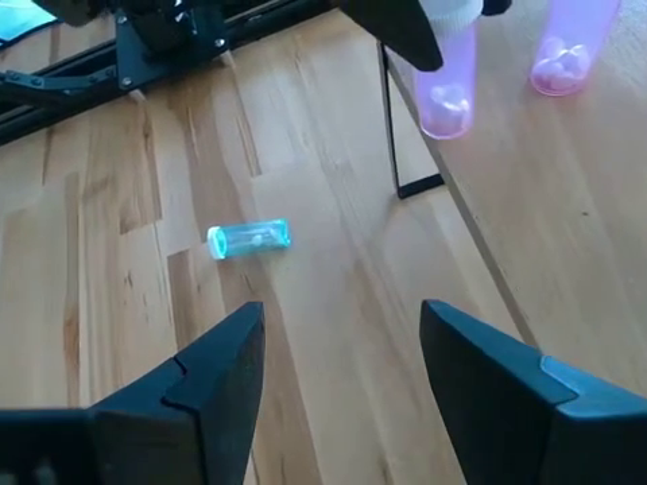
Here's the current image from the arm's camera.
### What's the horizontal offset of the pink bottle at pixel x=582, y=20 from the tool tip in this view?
right by 10.2 cm

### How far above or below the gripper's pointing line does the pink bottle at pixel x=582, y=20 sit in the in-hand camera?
up by 7.9 cm

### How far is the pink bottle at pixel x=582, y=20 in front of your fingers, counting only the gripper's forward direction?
~10.2 cm

